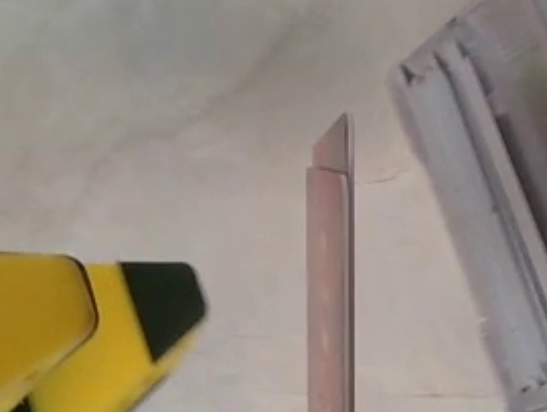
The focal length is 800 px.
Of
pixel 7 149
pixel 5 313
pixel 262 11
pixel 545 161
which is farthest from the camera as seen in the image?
pixel 7 149

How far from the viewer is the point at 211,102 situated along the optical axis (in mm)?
364

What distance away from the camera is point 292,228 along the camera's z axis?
33.0 cm

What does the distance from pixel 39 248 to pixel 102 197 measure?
0.268 ft

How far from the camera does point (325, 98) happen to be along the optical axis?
313 millimetres

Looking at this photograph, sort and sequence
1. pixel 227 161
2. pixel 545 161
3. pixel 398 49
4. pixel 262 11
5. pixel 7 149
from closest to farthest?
pixel 545 161 < pixel 398 49 < pixel 262 11 < pixel 227 161 < pixel 7 149

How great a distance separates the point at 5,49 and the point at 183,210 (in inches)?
7.92

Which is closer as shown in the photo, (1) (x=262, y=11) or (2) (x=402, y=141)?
(2) (x=402, y=141)

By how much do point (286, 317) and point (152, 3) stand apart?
167 mm

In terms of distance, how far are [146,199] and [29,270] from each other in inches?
10.42

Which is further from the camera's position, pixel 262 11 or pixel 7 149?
pixel 7 149

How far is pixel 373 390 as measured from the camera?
30.3 centimetres

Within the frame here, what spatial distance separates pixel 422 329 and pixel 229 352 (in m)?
0.114

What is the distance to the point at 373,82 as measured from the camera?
0.963ft

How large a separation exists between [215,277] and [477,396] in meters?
0.145

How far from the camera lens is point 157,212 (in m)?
0.402

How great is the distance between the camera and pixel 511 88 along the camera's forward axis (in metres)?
0.200

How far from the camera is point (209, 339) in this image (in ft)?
1.239

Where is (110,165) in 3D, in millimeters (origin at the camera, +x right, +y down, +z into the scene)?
(-85, -21, 430)

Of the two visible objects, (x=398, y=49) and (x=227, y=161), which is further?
(x=227, y=161)

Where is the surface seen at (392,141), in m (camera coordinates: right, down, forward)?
(0.043, -0.023, 0.289)

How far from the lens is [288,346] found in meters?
0.337

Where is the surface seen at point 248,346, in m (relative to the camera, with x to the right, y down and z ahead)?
(-0.011, 0.063, 0.357)
